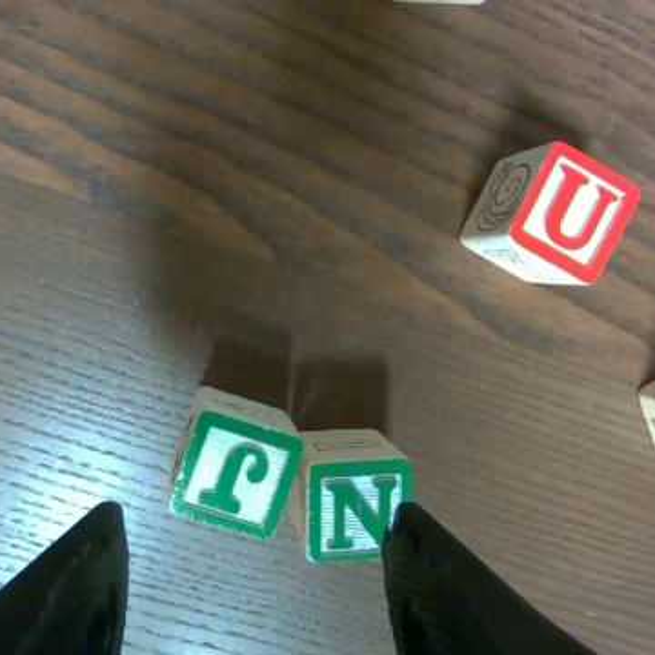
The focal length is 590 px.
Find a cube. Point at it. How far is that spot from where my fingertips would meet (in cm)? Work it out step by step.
Where the fingertips would meet: pixel (244, 538), depth ≈ 9.5 cm
Cube: pixel (241, 448), depth ≈ 15.7 cm
Forward = object depth - fingertip depth = 15.7 - 9.5 = 6.2 cm
Right of the fingertips ≈ -0.2 cm
Down from the fingertips ≈ -0.2 cm
Straight-line distance = sqrt(forward^2 + right^2 + down^2) = sqrt(6.2^2 + (-0.2)^2 + (-0.2)^2) = 6.2 cm
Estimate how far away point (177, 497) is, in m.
0.16
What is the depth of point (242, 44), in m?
0.18
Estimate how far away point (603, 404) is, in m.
0.20
